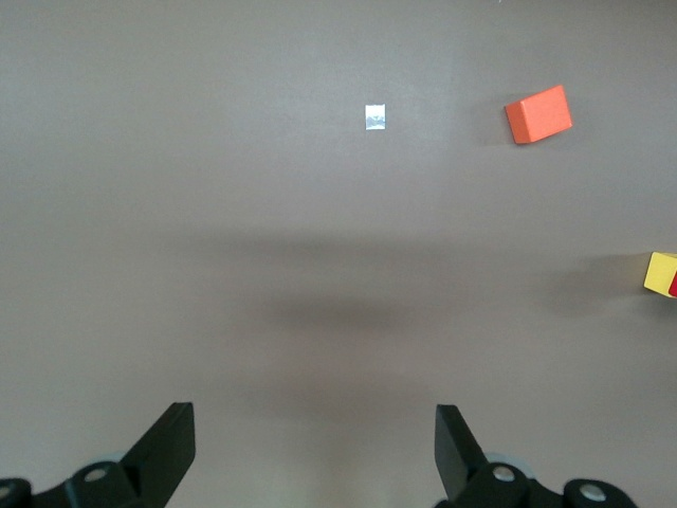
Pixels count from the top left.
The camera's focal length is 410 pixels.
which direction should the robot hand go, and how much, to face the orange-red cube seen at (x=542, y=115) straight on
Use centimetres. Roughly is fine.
24 centimeters to the right; 20 centimeters up.

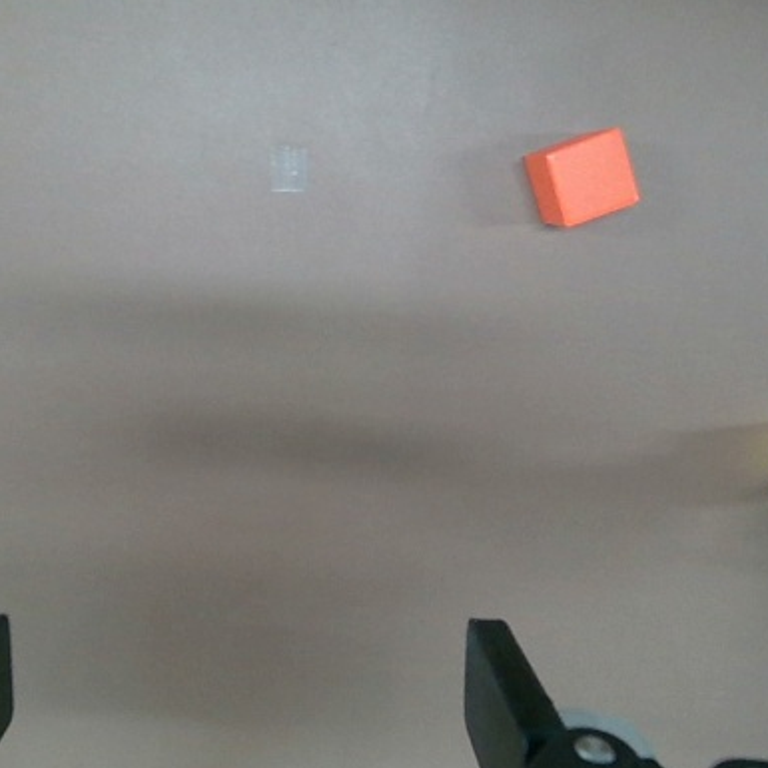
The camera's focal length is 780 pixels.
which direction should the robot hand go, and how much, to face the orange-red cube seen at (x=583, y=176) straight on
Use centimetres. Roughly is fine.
20 centimeters to the right; 14 centimeters up.

